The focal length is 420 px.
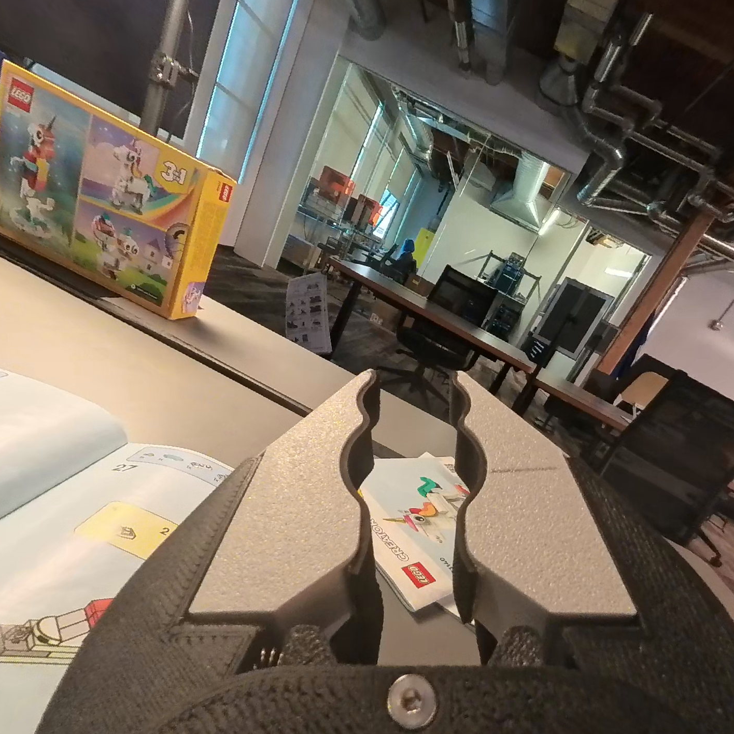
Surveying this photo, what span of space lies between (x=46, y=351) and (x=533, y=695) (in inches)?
13.34

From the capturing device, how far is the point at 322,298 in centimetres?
242.4

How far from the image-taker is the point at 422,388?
3112 millimetres

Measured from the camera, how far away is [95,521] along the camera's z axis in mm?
175

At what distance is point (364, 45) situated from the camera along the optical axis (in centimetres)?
493.6

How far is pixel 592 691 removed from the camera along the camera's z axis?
43 mm

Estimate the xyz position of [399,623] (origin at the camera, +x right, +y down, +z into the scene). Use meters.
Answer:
(0.017, 0.126, 0.190)

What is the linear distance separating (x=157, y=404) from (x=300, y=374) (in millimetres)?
175

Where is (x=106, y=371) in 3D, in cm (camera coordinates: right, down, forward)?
(-16.9, 0.7, 30.2)

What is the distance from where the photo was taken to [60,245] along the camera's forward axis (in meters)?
0.442

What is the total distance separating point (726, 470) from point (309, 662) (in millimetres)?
2131

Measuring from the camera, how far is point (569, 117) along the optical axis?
168.57 inches

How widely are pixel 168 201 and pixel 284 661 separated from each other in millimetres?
428

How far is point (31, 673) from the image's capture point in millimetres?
120

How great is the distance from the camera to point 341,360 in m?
3.360

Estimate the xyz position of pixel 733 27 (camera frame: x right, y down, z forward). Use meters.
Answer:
(2.655, -2.404, 2.982)
